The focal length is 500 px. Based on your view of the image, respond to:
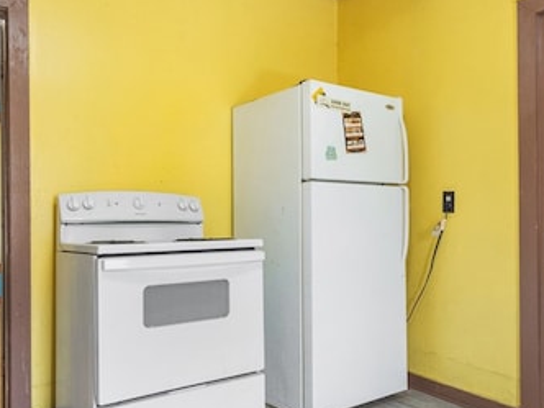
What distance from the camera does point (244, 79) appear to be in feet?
10.1

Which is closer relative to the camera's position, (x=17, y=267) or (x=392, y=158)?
(x=17, y=267)

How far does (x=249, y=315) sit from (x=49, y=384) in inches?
40.7

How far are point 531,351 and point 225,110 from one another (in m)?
2.04

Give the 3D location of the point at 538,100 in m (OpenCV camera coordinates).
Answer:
(1.22, -0.47, 2.33)

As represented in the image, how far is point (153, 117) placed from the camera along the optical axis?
107 inches

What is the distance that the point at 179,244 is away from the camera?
2.01 meters

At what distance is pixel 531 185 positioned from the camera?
2.33 metres

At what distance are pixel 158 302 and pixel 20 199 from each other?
87 centimetres

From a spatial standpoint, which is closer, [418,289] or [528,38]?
[528,38]

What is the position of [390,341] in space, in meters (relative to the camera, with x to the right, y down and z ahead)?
(0.64, 0.74, 2.65)

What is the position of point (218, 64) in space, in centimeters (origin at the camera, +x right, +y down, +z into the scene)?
(-30, -79, 297)

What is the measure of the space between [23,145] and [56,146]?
14 cm

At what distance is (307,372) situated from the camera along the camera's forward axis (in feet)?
7.82

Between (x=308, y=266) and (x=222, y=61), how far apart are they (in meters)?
1.34

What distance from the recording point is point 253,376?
2.15 meters

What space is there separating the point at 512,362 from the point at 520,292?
0.35 metres

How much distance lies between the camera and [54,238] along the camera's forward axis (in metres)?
2.37

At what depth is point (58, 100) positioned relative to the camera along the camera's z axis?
2418mm

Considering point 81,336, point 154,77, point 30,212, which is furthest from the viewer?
point 154,77

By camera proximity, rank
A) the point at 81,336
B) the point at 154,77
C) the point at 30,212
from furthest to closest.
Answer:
the point at 154,77 > the point at 30,212 > the point at 81,336

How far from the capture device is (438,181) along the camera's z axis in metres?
2.77
